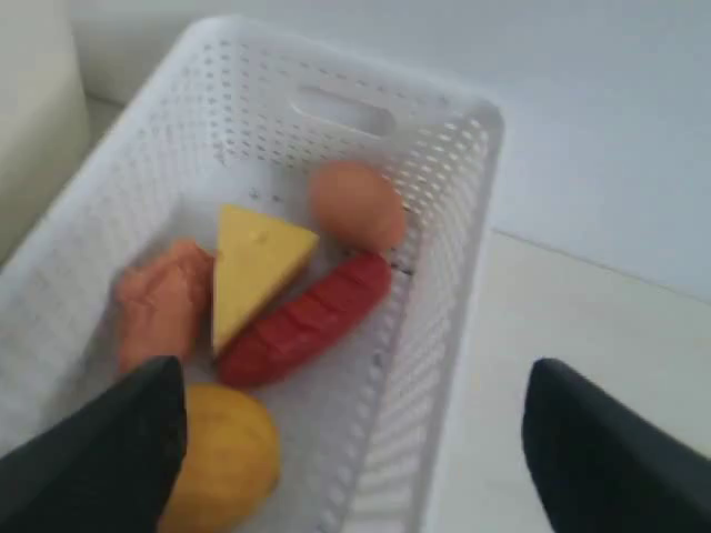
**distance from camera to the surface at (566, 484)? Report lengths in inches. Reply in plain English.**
Around 3.9 inches.

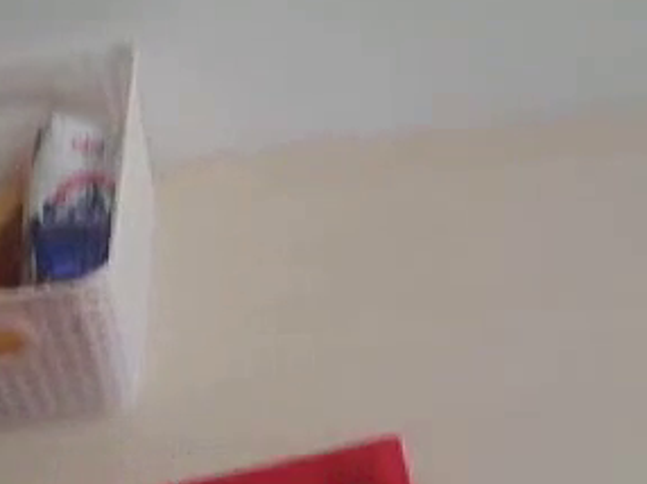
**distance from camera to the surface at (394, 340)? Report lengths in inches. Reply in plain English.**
Around 20.4 inches.

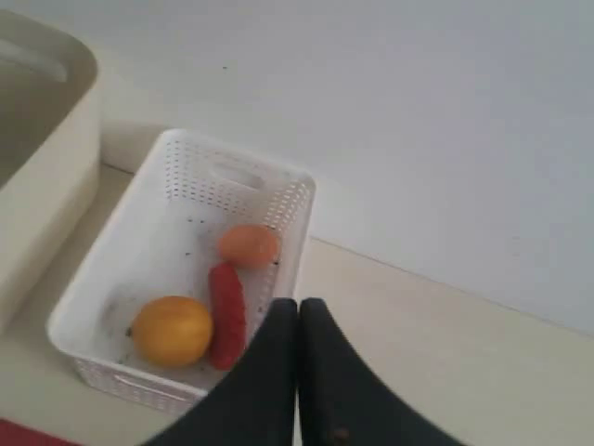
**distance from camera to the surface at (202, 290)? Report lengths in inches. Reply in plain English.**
Around 16.2 inches.

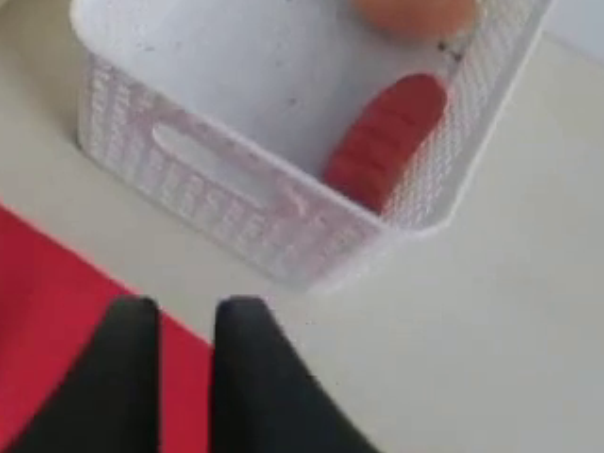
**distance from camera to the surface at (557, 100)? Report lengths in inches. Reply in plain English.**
Around 18.4 inches.

